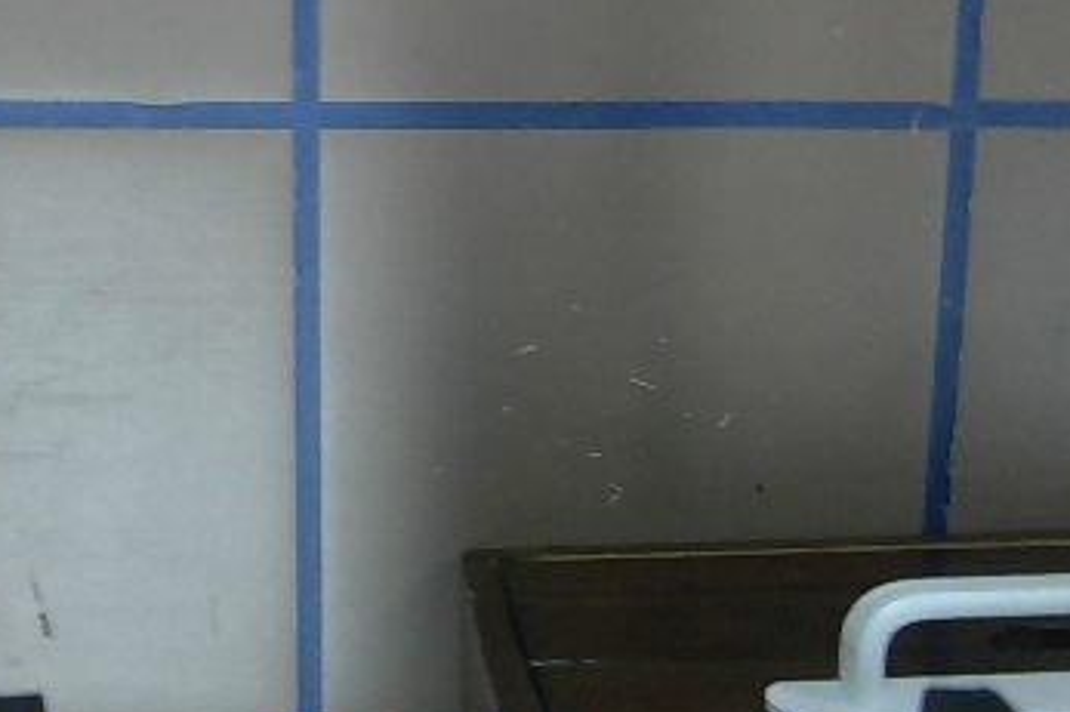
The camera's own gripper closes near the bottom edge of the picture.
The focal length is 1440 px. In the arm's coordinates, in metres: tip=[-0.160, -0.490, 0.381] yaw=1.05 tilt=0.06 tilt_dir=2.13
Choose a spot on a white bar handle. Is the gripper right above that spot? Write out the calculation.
White bar handle: pixel (1056, 698)
Going straight down, the gripper lands at: (405, 305)
Offset right in the image ≈ 0.172 m
Offset up in the image ≈ -0.091 m
Image right, in the arm's axes = (cos(yaw), sin(yaw)) = (cos(1.05), sin(1.05)) = (0.498, 0.867)
Image up, in the arm's axes = (-sin(yaw), cos(yaw)) = (-0.867, 0.498)
Move = offset right × image right + offset up × image up = 0.172 × (0.498, 0.867) + (-0.091) × (-0.867, 0.498) = (0.165, 0.104) m
New position = tip + move = (-0.160, -0.490) + (0.165, 0.104) = (0.005, -0.386) m
Distance to move = √(0.165² + 0.104²) = 0.195 m
Lined up (within 0.02 m)? 0.195 ≥ 0.02, so no
